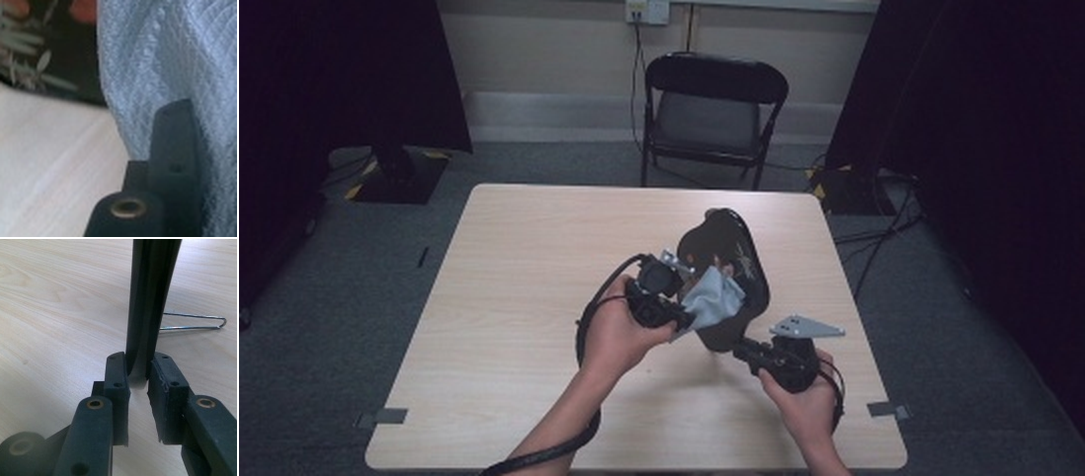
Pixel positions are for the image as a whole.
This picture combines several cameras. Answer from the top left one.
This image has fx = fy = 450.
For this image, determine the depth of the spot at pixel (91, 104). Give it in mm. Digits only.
257

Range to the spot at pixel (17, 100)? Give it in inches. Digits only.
10.2

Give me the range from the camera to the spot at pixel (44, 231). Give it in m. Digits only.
0.237

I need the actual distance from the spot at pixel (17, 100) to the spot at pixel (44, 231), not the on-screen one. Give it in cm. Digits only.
7.5

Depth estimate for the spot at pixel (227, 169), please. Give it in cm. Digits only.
9.1

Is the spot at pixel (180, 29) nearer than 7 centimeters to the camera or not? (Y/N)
N

